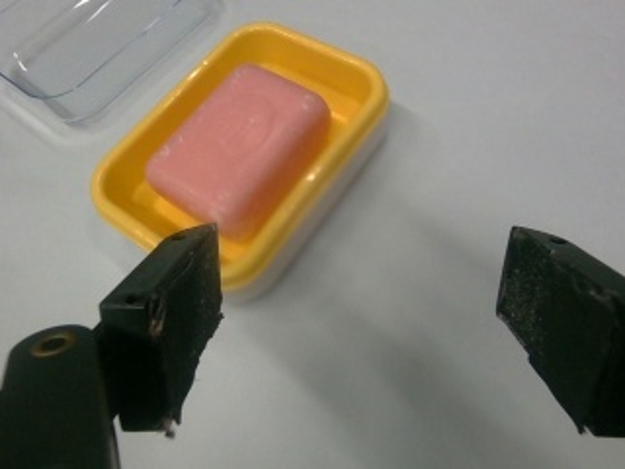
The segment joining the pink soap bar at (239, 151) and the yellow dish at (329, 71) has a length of 6.8 cm.
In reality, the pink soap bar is 7.5 cm wide.
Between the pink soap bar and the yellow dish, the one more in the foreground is the pink soap bar.
